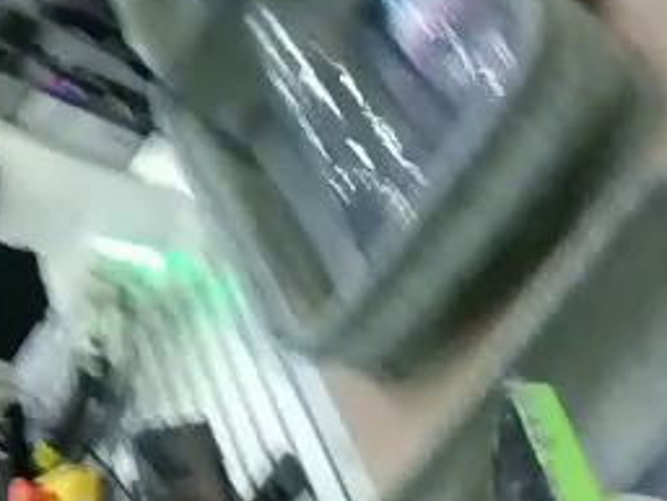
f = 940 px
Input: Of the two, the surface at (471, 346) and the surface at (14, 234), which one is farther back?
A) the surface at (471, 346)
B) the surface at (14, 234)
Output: B
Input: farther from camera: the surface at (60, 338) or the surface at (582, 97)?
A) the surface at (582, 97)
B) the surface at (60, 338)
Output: B
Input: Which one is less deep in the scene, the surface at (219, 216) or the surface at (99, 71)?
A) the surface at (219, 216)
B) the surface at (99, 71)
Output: A
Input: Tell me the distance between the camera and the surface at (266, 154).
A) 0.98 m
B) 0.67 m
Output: B
